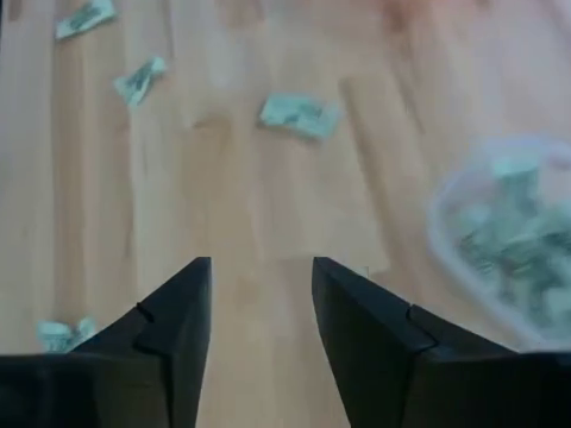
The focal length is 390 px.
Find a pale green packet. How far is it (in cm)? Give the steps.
Pixel: (295, 112)
Edge pixels: (264, 104), (337, 124)
Apparent size = √((337 - 264)² + (124 - 104)²) = 76 px
Actual size ≈ 6.0 cm
Depth = focal length × actual size / apparent size = 390 × 6.0 / 76 = 30.8 cm
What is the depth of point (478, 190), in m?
0.257
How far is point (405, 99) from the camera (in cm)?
29.4
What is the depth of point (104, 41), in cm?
37.4
